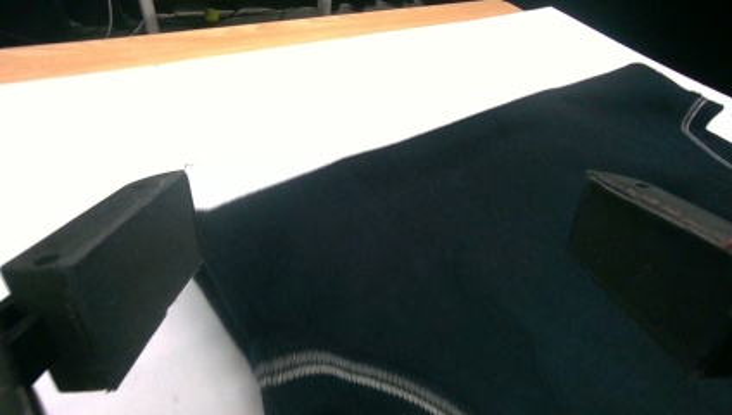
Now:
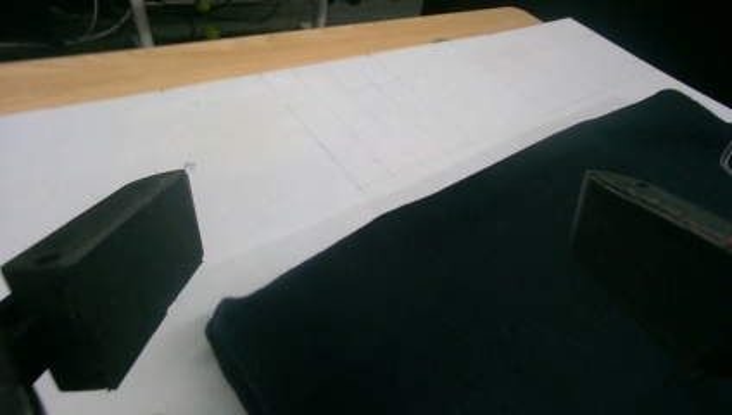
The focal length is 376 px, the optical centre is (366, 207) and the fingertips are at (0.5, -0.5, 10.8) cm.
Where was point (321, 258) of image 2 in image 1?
[285, 188]
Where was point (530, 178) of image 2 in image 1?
[488, 135]
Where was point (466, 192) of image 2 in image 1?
[424, 144]
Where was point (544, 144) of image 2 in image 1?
[506, 107]
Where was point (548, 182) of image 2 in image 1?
[506, 139]
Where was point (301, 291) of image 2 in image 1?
[264, 212]
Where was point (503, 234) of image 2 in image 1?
[457, 180]
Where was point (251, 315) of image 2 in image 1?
[221, 234]
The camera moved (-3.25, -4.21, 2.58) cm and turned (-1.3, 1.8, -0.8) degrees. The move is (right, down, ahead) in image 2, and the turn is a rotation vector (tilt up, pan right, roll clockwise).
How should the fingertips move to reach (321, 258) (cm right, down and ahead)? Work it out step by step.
Same point in image 1: (285, 188)
Lens distortion: small
Without the rotation = (285, 188) rotated by (1.3, -1.8, 0.8) degrees = (273, 178)
Disparity in y = 178 - 258 = -80 px
Pixels from centre = 178 - 207 = -29 px
Depth = (focal length * move down - pixels from centre * move ahead) / disparity = (376 * (-4.21) - (-29) * 2.58) / (-80) = (-1582.96 - (-74.82)) / (-80) = -1508.14 / (-80) = 18.9 cm
Right of the camera = (x - centre x) * depth / focal length = (321 - 366) * 18.9 / 376 = -2.3 cm
Down from the camera = (y - centre y) * depth / focal length = (258 - 207) * 18.9 / 376 = 2.6 cm
Offset = (right, down, depth) - fingertips = (-2.3, 2.6, 18.9) - (0.5, -0.5, 10.8) = (-2.8, 3.1, 8.1) cm
Between the fingers? no
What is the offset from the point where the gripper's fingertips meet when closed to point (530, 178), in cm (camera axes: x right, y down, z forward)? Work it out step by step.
Same point in image 1: (488, 135)
Lens distortion: small
Without the rotation = (488, 135) rotated by (1.3, -1.8, 0.8) degrees = (477, 128)
Disparity in x = 477 - 530 = -53 px
Pixels from centre = 477 - 366 = 111 px
Depth = (focal length * move right - pixels from centre * move ahead) / disparity = (376 * (-3.25) - 111 * 2.58) / (-53) = (-1222 - 286.38) / (-53) = -1508.38 / (-53) = 28.5 cm
Right of the camera = (x - centre x) * depth / focal length = (530 - 366) * 28.5 / 376 = 12.4 cm
Down from the camera = (y - centre y) * depth / focal length = (178 - 207) * 28.5 / 376 = -2.2 cm
Offset = (right, down, depth) - fingertips = (12.4, -2.2, 28.5) - (0.5, -0.5, 10.8) = (11.9, -1.7, 17.7) cm
Between the fingers? no
